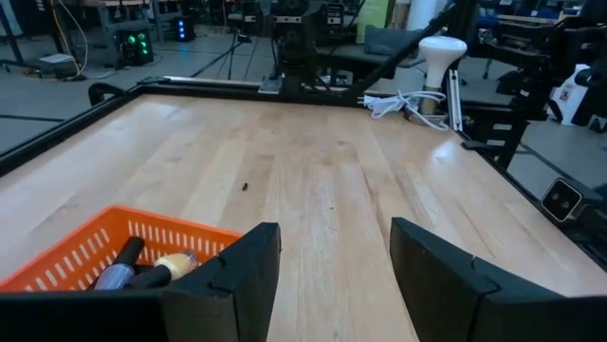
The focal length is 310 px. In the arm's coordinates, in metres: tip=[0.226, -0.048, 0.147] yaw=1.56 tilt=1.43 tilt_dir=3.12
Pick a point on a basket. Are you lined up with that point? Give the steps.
Basket: pixel (66, 269)
Where the gripper would land, going straight down: below the image
Gap right in the image ≈ -0.186 m
Gap up in the image ≈ 0.084 m
Image right, in the arm's axes = (cos(yaw), sin(yaw)) = (cos(1.56), sin(1.56)) = (0.011, 1.000)
Image up, in the arm's axes = (-sin(yaw), cos(yaw)) = (-1.000, 0.011)
Move = gap right · image right + gap up · image up = -0.186 · (0.011, 1.000) + 0.084 · (-1.000, 0.011) = (-0.086, -0.185) m
Goal = tip + move = (0.226, -0.048) + (-0.086, -0.185) = (0.140, -0.233) m
Distance to move = √((-0.086)² + (-0.185)²) = 0.204 m
Lined up (within 0.02 m)? 0.204 ≥ 0.02, so no
